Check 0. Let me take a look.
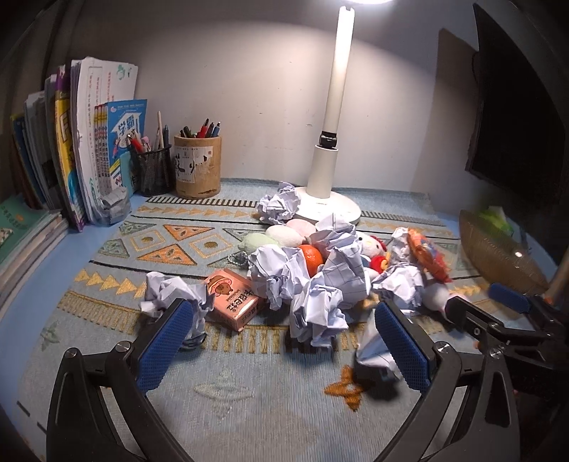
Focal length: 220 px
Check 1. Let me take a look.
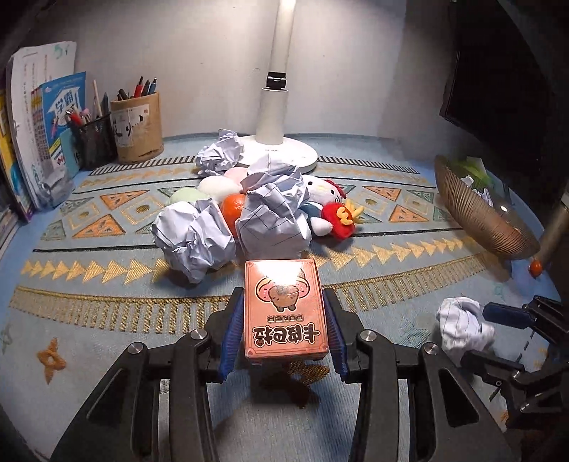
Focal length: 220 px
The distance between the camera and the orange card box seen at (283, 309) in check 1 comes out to 10cm.
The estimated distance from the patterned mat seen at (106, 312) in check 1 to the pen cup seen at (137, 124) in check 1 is 30cm.
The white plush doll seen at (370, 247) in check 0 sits 26cm from the camera.
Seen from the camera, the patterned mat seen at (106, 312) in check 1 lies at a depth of 13cm.
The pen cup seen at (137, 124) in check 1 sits 27cm from the camera.
